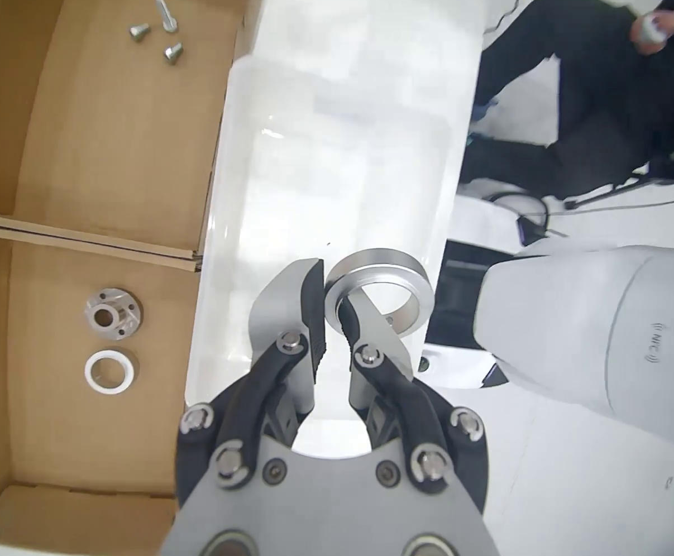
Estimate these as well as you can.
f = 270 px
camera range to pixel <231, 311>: 304 mm
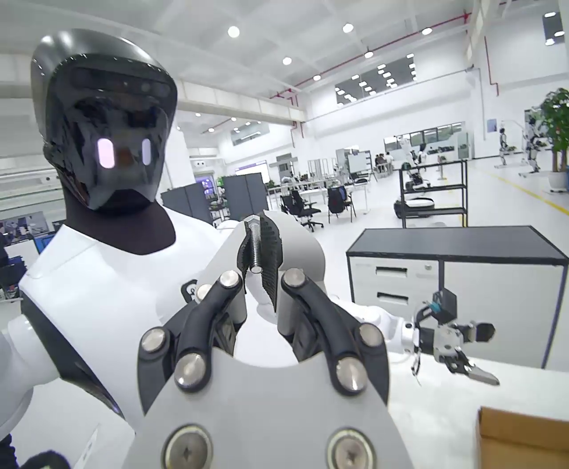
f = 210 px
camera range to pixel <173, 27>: 3305 mm
